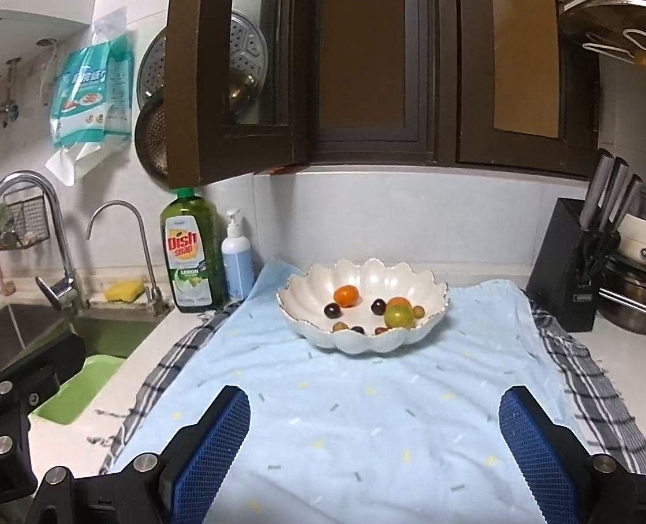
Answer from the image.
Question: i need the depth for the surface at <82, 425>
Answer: The depth is 37.0 centimetres.

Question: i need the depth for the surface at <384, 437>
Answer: The depth is 35.6 centimetres.

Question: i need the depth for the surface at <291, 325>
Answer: The depth is 52.5 centimetres.

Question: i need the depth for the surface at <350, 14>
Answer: The depth is 68.2 centimetres.

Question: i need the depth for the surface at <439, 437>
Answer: The depth is 34.6 centimetres.

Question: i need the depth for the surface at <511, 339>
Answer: The depth is 51.5 centimetres.

